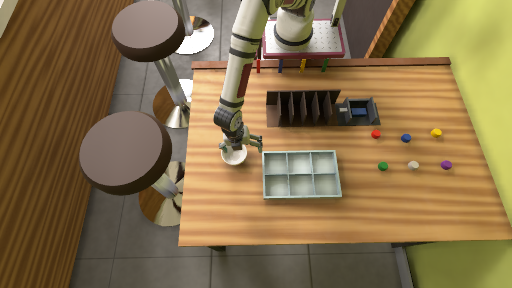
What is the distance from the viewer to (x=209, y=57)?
2353 millimetres

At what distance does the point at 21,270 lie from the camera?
1.28 meters

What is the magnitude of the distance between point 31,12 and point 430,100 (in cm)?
192.3

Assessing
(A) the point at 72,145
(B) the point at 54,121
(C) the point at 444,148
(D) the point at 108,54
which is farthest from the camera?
(D) the point at 108,54

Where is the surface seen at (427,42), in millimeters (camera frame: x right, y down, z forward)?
(906, -536, 1475)

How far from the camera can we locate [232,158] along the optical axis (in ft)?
3.65

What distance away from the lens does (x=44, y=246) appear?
141.8 cm

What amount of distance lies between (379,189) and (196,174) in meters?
0.71

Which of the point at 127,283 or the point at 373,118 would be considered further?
the point at 127,283

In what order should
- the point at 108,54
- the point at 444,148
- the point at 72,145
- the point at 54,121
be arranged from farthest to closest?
the point at 108,54 > the point at 72,145 > the point at 54,121 > the point at 444,148

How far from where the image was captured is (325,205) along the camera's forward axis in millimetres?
1043

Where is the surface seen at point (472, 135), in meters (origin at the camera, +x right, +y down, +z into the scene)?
(0.899, -0.035, 1.160)

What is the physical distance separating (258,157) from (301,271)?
94.1 cm

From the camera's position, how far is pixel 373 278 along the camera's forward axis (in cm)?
166.2

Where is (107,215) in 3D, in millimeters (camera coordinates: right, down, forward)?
(-967, 466, 1818)

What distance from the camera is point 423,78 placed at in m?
1.28

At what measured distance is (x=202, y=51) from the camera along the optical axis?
2.38 meters

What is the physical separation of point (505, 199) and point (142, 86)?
90.09 inches

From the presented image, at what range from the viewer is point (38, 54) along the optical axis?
1402 millimetres

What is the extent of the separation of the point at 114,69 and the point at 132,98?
10.18 inches

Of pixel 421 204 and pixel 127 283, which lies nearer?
pixel 421 204

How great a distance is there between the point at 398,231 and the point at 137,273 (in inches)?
57.94

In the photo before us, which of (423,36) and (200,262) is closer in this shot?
(423,36)
